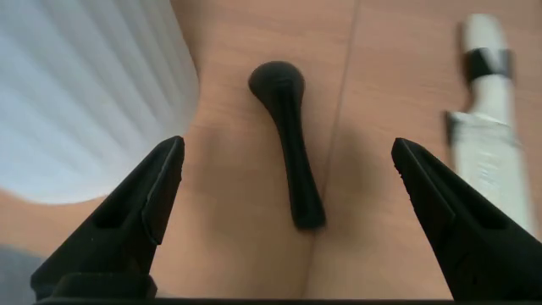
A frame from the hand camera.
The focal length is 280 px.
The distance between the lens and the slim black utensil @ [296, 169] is 18.3 cm.
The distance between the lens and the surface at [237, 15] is 26.5 cm.
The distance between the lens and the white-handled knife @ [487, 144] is 20.2 cm.
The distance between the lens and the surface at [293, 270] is 17.0 cm.
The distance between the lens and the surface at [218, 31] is 25.6 cm.
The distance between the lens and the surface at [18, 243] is 17.5 cm.
